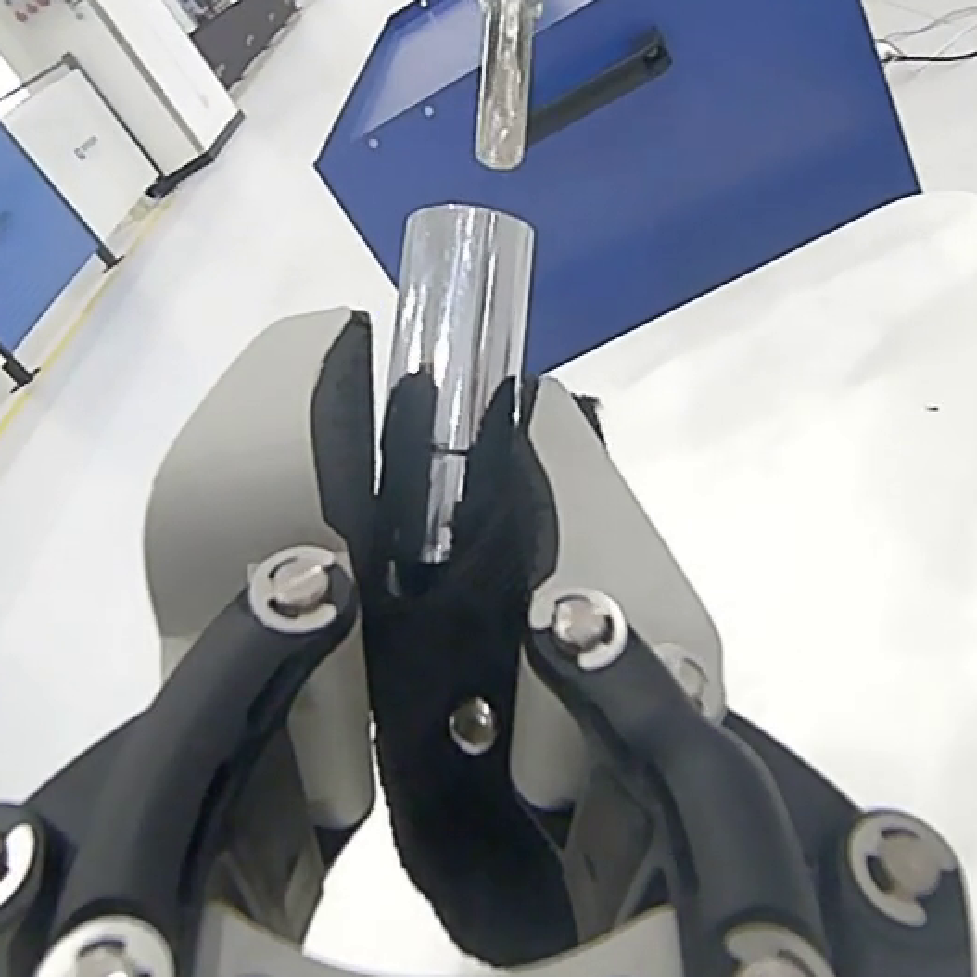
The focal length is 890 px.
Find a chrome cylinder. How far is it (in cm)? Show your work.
Location: (453, 317)
Edge pixels: (432, 561), (475, 206)
Span in pixels = √((475 - 432)² + (561 - 206)²) = 358 px
Physical span ≈ 5.0 cm
Distance from the camera = focal length · physical span / span in pixels = 890 · 5.0 / 358 = 12.4 cm
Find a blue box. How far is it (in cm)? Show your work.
Location: (718, 151)
Edge pixels: (363, 241), (860, 0)
Span in pixels = √((860 - 363)² + (241 - 0)²) = 552 px
Physical span ≈ 40.0 cm
Distance from the camera = focal length · physical span / span in pixels = 890 · 40.0 / 552 = 64.5 cm
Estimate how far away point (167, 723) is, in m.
0.08
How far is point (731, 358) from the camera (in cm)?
58.7
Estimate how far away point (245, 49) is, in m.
7.43
